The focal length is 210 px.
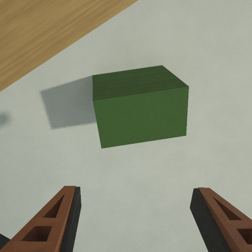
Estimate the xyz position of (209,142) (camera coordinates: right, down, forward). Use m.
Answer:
(0.119, 0.023, 0.312)

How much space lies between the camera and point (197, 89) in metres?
0.269

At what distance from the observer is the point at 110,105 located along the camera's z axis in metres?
0.179

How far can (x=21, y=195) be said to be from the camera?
313 millimetres

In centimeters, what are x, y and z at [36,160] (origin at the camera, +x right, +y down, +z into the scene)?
(-12.3, 4.8, 28.7)

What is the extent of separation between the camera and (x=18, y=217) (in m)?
0.334

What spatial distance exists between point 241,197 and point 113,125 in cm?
31.3

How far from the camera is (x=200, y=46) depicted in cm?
24.3

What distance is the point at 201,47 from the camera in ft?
0.802

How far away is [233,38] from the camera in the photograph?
245 millimetres

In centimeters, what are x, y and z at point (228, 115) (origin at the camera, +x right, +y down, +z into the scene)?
(13.8, -1.4, 29.4)

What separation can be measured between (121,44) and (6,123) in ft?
0.551

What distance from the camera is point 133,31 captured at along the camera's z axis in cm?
22.6

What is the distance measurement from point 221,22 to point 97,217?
0.330 m

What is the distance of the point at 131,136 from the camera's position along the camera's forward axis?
0.645 feet
